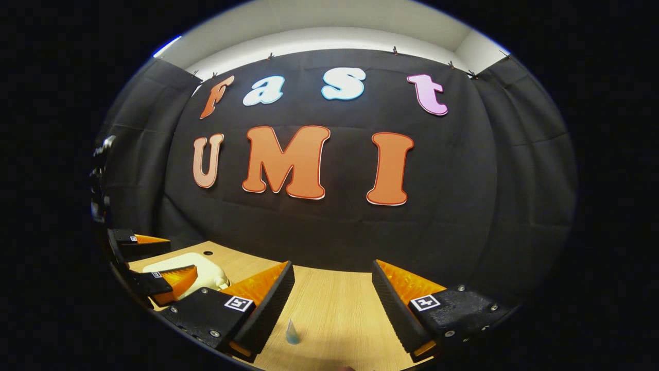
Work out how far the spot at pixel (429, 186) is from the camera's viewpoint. About 57.8 centimeters.
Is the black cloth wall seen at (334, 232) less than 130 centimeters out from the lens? Yep.
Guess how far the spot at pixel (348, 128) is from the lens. About 59.7 centimeters.
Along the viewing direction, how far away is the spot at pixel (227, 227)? About 67.2 centimeters.
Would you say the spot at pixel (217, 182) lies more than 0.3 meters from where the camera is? Yep.
